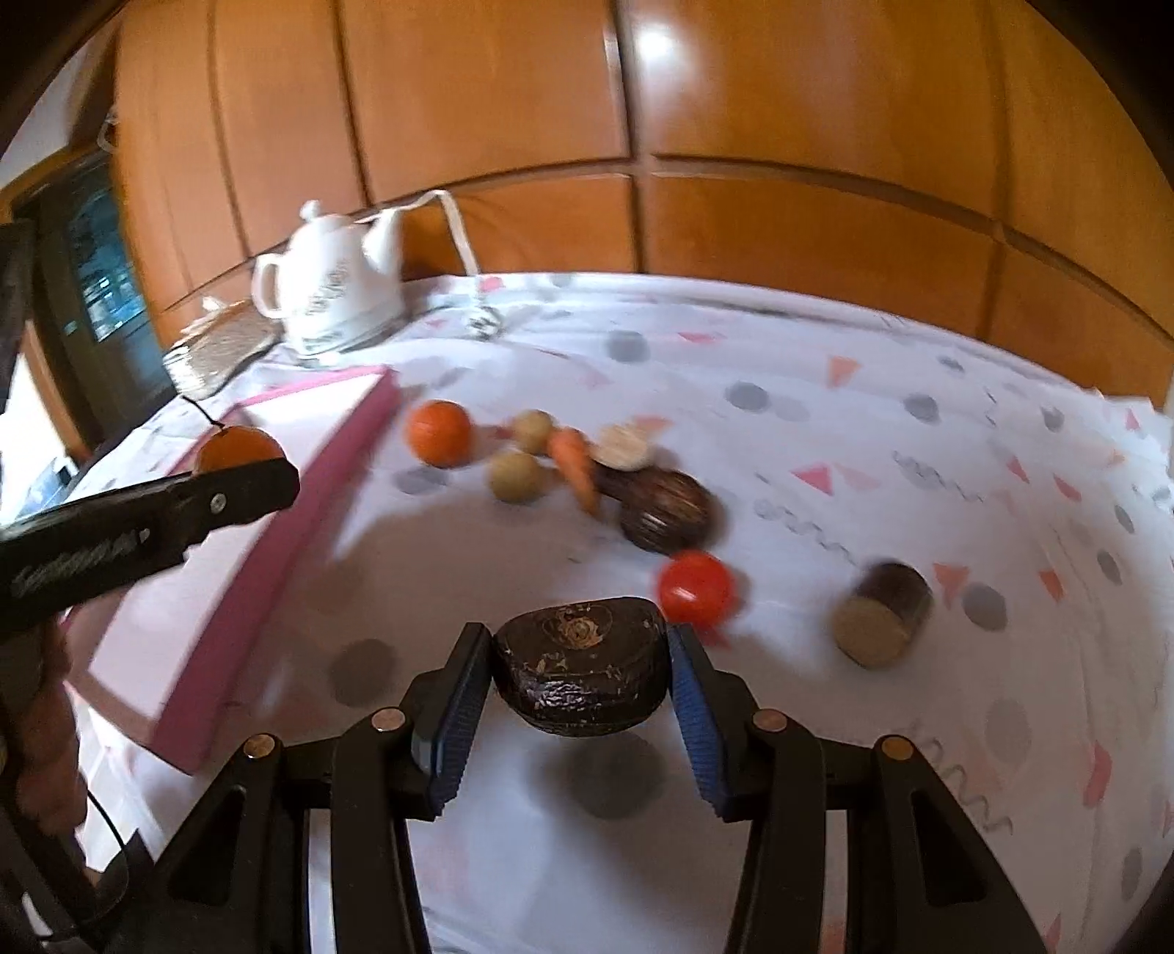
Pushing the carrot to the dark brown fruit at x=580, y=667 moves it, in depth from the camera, closer
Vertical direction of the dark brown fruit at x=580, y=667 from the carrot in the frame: down
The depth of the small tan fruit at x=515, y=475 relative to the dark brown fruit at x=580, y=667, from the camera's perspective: farther.
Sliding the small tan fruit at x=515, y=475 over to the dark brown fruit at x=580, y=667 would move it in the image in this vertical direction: down.
